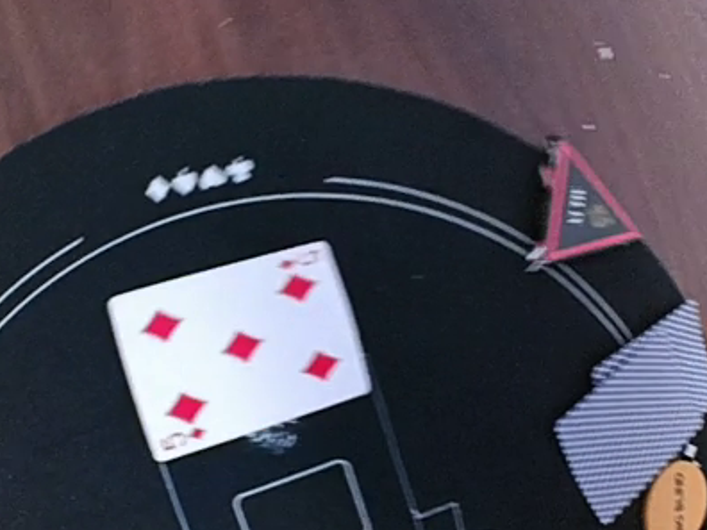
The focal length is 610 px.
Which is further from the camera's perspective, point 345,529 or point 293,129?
point 293,129

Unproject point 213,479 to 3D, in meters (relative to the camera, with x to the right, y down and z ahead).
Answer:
(-0.052, 0.077, 0.206)

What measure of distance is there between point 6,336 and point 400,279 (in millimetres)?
153

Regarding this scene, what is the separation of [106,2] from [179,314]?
13.7 centimetres

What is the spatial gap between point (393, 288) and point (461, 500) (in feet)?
0.302

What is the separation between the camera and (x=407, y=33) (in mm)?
269

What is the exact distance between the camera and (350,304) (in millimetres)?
235

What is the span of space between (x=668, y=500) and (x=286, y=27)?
29.2 cm

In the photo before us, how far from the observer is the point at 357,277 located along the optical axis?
0.778 ft

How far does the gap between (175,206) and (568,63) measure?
8.41 inches

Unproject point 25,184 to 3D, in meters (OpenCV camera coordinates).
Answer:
(-0.122, -0.032, 0.204)

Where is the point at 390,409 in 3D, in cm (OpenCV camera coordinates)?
(1.4, 5.6, 23.2)

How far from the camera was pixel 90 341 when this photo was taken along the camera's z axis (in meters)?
0.202

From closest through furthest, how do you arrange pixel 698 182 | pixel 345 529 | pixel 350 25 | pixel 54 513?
pixel 54 513 < pixel 345 529 < pixel 350 25 < pixel 698 182

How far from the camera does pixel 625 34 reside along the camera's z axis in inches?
12.55

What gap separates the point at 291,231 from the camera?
9.15 inches

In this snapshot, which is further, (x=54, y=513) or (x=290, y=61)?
(x=290, y=61)

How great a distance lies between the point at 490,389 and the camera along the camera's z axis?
246 mm

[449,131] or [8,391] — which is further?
[449,131]

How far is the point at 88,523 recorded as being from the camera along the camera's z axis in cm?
18.9

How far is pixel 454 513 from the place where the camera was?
23.2 cm

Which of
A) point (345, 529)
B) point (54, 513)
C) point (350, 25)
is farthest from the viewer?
point (350, 25)

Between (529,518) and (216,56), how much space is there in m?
0.238
